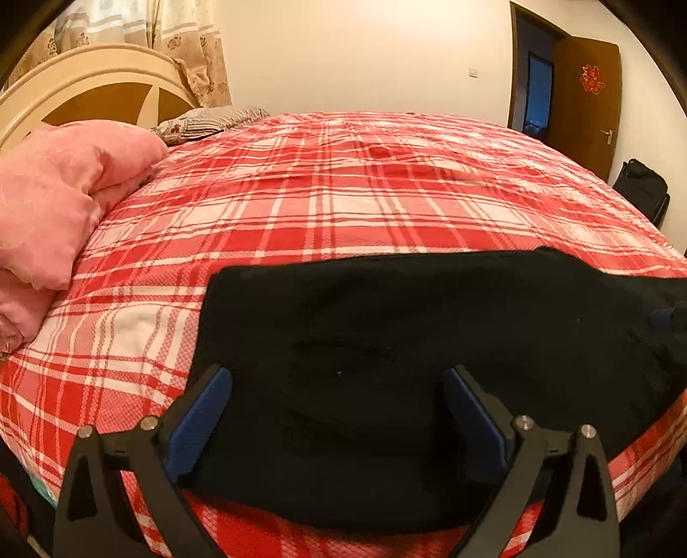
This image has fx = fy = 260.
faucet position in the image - No faucet in view
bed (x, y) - 343,193
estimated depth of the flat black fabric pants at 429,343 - 0.117 meters
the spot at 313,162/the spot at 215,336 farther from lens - The spot at 313,162
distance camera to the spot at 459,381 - 0.091 meters
